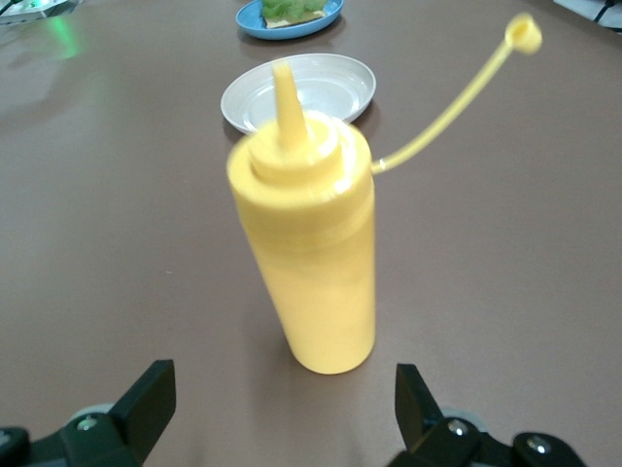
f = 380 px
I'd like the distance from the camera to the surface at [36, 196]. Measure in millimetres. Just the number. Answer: 442
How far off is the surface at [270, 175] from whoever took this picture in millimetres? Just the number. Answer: 140
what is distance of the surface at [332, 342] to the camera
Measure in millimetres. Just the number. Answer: 221
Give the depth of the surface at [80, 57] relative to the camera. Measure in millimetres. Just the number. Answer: 716
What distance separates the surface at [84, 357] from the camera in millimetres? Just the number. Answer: 294
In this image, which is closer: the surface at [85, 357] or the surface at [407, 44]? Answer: surface at [85, 357]
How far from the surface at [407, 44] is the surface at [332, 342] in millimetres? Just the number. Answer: 516
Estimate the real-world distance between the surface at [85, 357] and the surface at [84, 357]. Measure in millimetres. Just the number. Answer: 1
